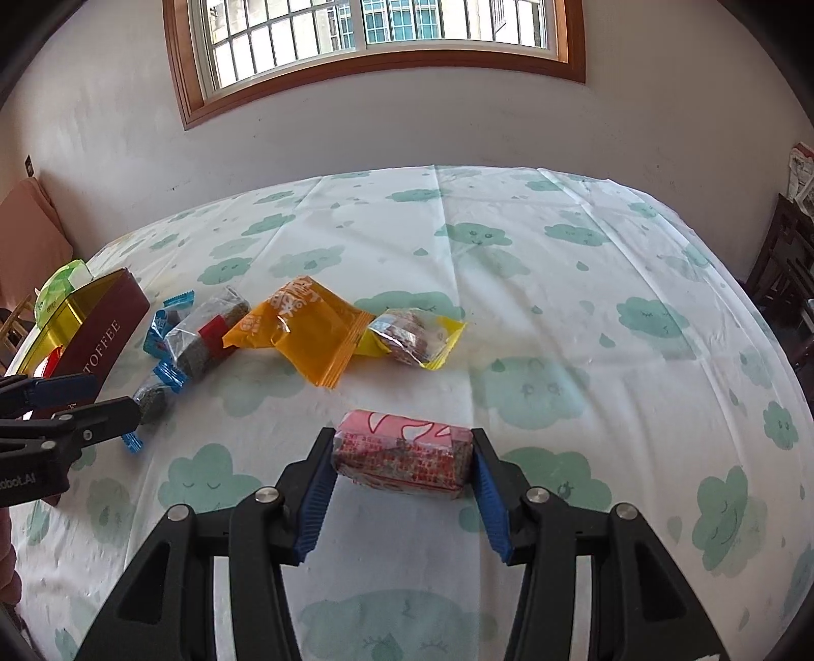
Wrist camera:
Which is further into the scene, the cloud-print cloth or the pink-and-red wrapped snack? Answer in JSON.
=> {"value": "cloud-print cloth"}
How wide must the gripper open to fit around the pink-and-red wrapped snack? [cm] A rough figure will do. Answer in JSON.
=> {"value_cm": 3}
how long the pink-and-red wrapped snack in real life
[cm] A rough figure will do. Answer in JSON.
=> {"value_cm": 5}
Please compute the straight-line distance between the cloud-print cloth near (560, 265) and the pink-and-red wrapped snack near (407, 458). [cm] A rough figure will do. Answer in JSON.
=> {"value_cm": 20}
